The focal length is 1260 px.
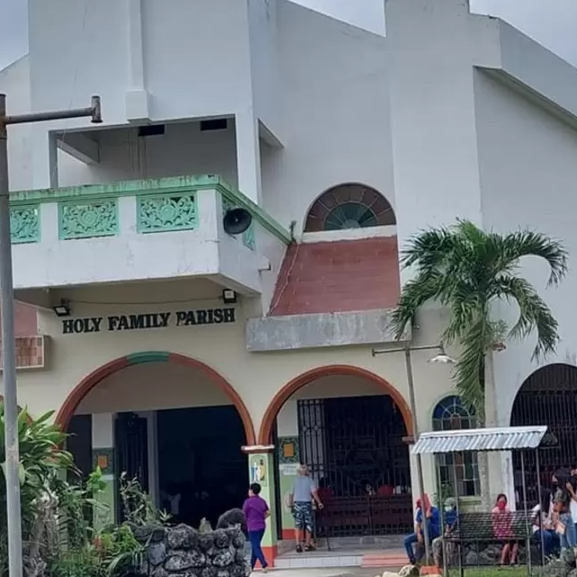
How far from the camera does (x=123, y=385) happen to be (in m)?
22.4

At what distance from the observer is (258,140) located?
66.1 ft

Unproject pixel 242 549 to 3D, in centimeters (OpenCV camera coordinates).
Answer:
(-44, 245, 1192)

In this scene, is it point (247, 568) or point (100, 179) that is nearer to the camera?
point (247, 568)

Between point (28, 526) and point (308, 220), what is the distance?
11441 mm

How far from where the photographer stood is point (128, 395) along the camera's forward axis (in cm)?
2242

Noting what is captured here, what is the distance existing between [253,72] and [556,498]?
831 centimetres

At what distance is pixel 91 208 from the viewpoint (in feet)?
58.2

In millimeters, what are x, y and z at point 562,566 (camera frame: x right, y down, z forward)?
(3146, 3198, 14629)

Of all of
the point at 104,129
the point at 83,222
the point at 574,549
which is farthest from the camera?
the point at 104,129

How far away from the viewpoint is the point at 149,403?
2244 centimetres

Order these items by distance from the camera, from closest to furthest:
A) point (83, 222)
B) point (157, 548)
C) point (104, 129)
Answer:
point (157, 548) → point (83, 222) → point (104, 129)

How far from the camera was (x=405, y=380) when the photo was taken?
1878cm

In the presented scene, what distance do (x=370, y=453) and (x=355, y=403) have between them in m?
0.90

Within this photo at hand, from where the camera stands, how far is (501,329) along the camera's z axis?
17962mm

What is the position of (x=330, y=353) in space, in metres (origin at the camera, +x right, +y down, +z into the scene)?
(0.63, 0.98, 19.09)

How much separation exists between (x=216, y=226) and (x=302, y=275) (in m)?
3.28

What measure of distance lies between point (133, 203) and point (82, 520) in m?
7.00

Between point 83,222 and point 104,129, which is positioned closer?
point 83,222

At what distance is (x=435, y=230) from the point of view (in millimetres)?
18428

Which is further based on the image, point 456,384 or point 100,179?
point 100,179

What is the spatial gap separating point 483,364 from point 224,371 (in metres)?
4.15

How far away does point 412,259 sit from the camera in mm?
17772
